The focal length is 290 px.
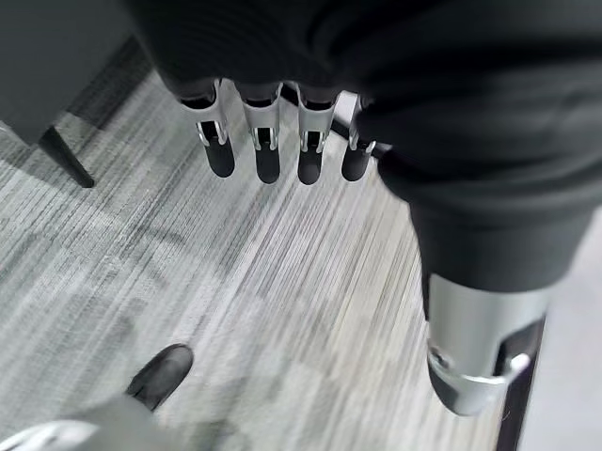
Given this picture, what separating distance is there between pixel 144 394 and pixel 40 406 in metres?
0.16

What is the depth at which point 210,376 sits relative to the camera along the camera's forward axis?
0.59 meters

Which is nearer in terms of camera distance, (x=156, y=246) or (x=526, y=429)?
(x=156, y=246)

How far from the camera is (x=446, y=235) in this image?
62 mm

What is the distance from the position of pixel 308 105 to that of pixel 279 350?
59.5 cm

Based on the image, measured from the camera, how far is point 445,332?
77 mm

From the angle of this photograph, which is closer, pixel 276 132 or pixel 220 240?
pixel 276 132

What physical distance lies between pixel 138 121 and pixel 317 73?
695mm

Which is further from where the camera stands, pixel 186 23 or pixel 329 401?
pixel 329 401

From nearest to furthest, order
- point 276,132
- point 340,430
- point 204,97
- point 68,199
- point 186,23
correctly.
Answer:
point 186,23, point 204,97, point 276,132, point 68,199, point 340,430

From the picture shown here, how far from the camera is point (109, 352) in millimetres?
533

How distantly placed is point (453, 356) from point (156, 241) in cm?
62.0

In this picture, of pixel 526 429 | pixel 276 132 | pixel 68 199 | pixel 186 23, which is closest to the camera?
pixel 186 23

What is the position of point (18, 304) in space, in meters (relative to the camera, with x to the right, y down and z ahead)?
(-0.485, 0.108, 0.496)

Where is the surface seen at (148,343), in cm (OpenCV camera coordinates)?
(-29.7, 19.3, 55.7)

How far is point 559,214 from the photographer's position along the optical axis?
50 millimetres

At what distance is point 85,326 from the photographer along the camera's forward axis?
0.53 meters

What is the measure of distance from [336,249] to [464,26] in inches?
27.64

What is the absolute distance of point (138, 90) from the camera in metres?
0.64

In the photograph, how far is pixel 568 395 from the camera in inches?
28.93

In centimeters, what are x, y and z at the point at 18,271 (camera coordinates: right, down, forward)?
(-49.2, 5.1, 50.4)

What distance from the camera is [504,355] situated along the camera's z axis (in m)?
0.07

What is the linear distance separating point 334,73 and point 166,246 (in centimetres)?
61.4
